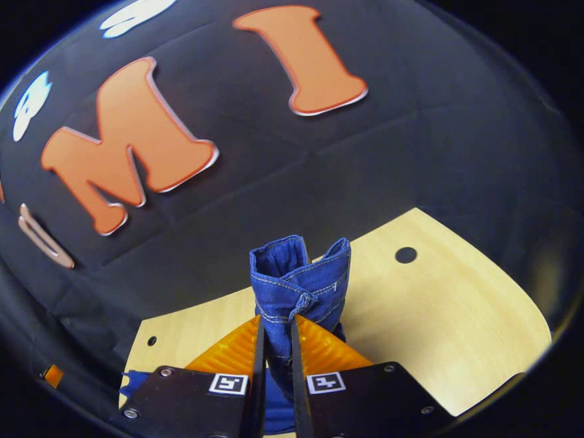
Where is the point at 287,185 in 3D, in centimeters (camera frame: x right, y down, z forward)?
(-1.0, -8.2, 45.2)

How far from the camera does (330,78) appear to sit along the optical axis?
331 mm

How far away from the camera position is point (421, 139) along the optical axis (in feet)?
1.519

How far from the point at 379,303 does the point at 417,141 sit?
0.463 meters

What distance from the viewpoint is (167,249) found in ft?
1.533

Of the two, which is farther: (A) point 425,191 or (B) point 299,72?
(A) point 425,191

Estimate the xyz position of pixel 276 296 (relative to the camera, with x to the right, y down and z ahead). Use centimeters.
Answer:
(-0.8, 5.1, 11.6)

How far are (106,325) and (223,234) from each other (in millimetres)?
880

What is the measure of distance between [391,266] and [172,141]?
576 millimetres

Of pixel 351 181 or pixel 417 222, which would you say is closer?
pixel 351 181

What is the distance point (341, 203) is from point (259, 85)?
1.166ft

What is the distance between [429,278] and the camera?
1.308 feet

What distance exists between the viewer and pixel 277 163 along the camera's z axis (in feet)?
1.367

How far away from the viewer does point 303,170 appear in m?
0.441

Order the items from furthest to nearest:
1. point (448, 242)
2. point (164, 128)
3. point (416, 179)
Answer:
point (416, 179), point (448, 242), point (164, 128)

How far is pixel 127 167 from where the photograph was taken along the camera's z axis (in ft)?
1.060

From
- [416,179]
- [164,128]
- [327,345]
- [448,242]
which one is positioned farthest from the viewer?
[416,179]

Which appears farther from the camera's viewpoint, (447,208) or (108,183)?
(447,208)

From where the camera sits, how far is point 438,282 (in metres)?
0.376

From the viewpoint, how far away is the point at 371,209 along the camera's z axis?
1.835ft

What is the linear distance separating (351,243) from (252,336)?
1.815ft

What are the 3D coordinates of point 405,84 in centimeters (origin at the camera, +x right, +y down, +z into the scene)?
(28.3, -36.6, 36.0)

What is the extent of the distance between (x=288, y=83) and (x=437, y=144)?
45.2cm
